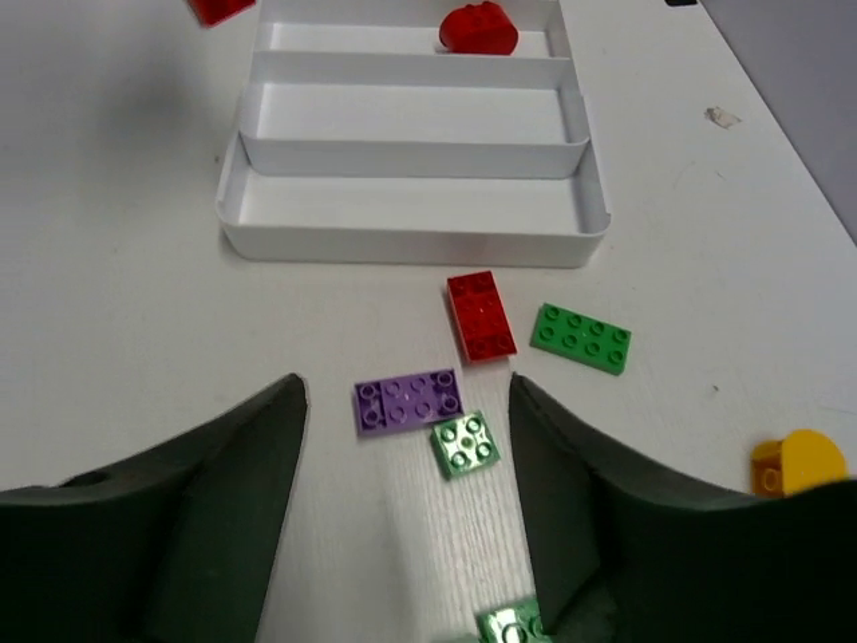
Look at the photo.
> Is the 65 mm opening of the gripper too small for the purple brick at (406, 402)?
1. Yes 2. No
2. No
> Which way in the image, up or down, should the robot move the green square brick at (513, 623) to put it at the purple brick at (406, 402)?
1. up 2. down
1. up
